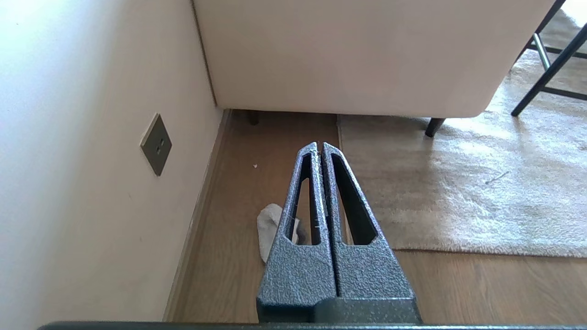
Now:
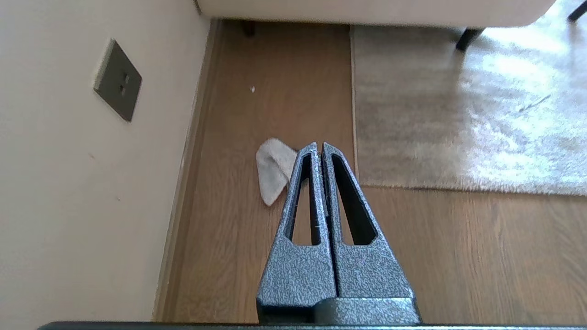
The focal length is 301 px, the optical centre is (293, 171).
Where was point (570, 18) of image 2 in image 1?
[513, 114]
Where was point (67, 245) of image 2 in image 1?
[102, 264]
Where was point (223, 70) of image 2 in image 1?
[230, 150]
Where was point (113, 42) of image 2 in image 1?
[158, 115]
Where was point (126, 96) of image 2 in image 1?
[160, 155]
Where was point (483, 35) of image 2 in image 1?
[445, 124]
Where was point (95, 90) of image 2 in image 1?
[141, 146]
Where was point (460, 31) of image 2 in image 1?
[427, 121]
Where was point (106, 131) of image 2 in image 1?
[143, 179]
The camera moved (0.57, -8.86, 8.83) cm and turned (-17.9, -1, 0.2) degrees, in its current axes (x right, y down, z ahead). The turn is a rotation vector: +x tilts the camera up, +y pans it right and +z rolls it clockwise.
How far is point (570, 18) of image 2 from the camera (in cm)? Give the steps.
In image 1: (513, 114)
Lens distortion: small
Without the rotation = (513, 114) rotated by (17.9, 1, -0.2) degrees = (548, 4)
Shift in x = 548 - 570 = -22 px
Pixels from centre = 548 - 293 = 255 px
Depth = (focal length × move right - pixels from centre × move ahead) / shift = (301 × 0.57 - 255 × 8.83) / (-22) = (171.57 - 2251.65) / (-22) = -2080.08 / (-22) = 94.5 cm
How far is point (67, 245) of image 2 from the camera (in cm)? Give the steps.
In image 1: (102, 264)
Lens distortion: small
Without the rotation = (102, 264) rotated by (17.9, 1, -0.2) degrees = (118, 167)
Shift in y = 167 - 245 = -78 px
Pixels from centre = 167 - 171 = -4 px
Depth = (focal length × move down - pixels from centre × move ahead) / shift = (301 × (-8.86) - (-4) × 8.83) / (-78) = (-2666.86 - (-35.32)) / (-78) = -2631.54 / (-78) = 33.7 cm
